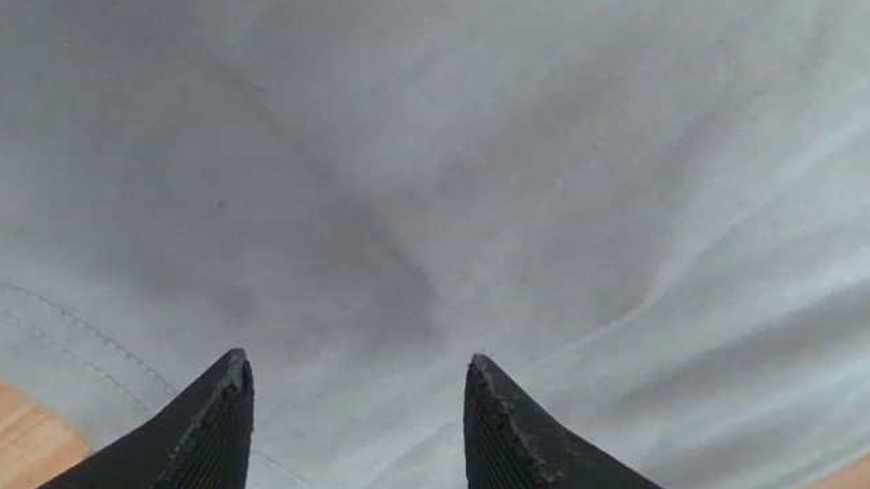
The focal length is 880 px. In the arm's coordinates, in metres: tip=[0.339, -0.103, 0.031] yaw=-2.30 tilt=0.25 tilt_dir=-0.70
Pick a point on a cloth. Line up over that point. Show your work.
Cloth: at (651, 80)
Where the gripper would land: (358, 305)
Offset right in the image ≈ 0.046 m
Offset up in the image ≈ 0.046 m
Image right, in the arm's axes = (cos(yaw), sin(yaw)) = (cos(-2.30), sin(-2.30)) = (-0.666, -0.746)
Image up, in the arm's axes = (-sin(yaw), cos(yaw)) = (0.746, -0.666)
Move = offset right × image right + offset up × image up = 0.046 × (-0.666, -0.746) + 0.046 × (0.746, -0.666) = (0.004, -0.065) m
Target = tip + move = (0.339, -0.103) + (0.004, -0.065) = (0.343, -0.168) m
Distance to move = √(0.004² + (-0.065)²) = 0.065 m
Lined up before moving (within 0.02 m)? 0.065 ≥ 0.02, so no
